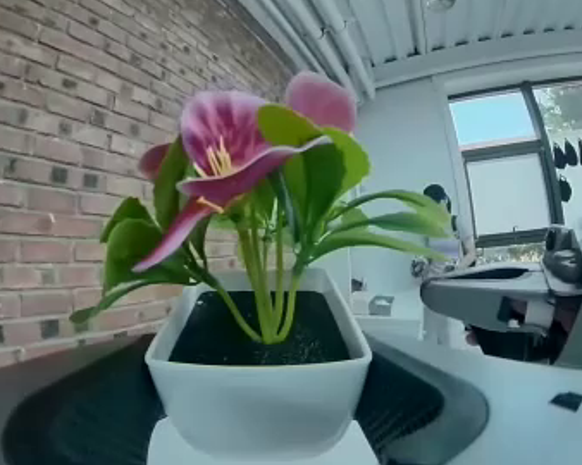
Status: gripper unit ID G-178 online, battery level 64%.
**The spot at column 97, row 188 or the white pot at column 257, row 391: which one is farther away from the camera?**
the spot at column 97, row 188

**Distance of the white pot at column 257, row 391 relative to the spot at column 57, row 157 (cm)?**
68.1 cm

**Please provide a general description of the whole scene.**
A plant with pink flowers and green leaves stands in a white container close to the camera. A brick wall rises on the left, while a window and a piece of grey equipment are visible on the right. The room is brightly lit and has a pale ceiling with exposed pipes.

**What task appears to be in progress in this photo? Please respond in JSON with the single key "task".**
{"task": "approaching or handling a potted plant"}

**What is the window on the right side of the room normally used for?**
A window is normally used to let daylight into a room and to allow people to see outside.

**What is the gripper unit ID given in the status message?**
The gripper unit ID is G-178.

